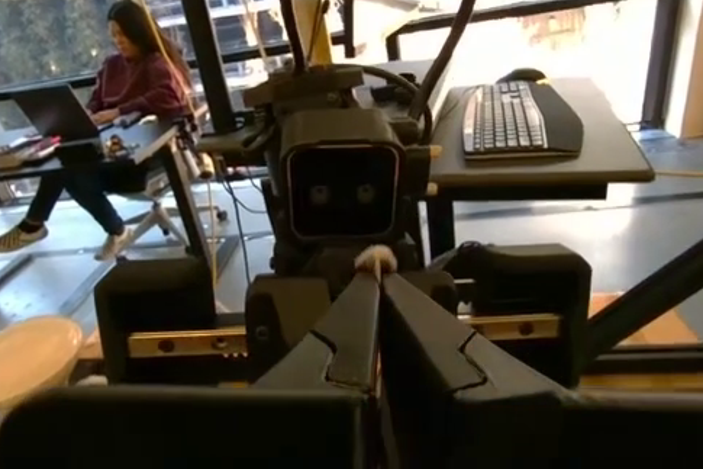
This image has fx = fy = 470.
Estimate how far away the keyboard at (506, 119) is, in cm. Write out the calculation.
True size ≈ 20.7 cm
Opposite edges: (463, 121), (577, 117)
Apparent size = √((577 − 463)² + (121 − 117)²) = 114 px
Distance = focal length × true size / apparent size = 470 × 20.7 / 114 = 85.3 cm
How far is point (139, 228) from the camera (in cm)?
263.0
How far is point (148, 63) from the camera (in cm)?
228.9
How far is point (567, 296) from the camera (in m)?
0.184
